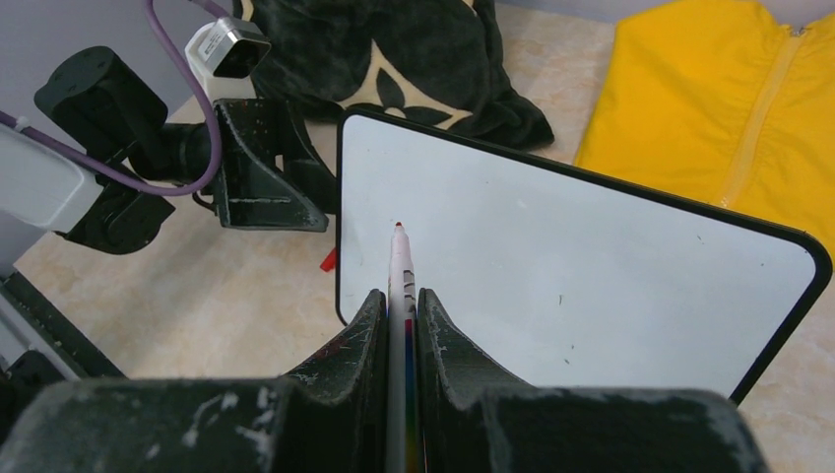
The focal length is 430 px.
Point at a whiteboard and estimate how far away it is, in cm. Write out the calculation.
Pixel: (618, 286)
Edges: (340, 214), (782, 341)
Apparent size = √((782 − 340)² + (341 − 214)²) = 460 px
True size ≈ 29.5 cm
Distance from the camera = focal length × true size ÷ apparent size = 430 × 29.5 ÷ 460 = 27.6 cm
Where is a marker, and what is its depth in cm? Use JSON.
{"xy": [401, 281], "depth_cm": 15.0}
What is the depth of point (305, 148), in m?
0.380
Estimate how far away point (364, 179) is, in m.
0.329
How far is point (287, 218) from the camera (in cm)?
33.9
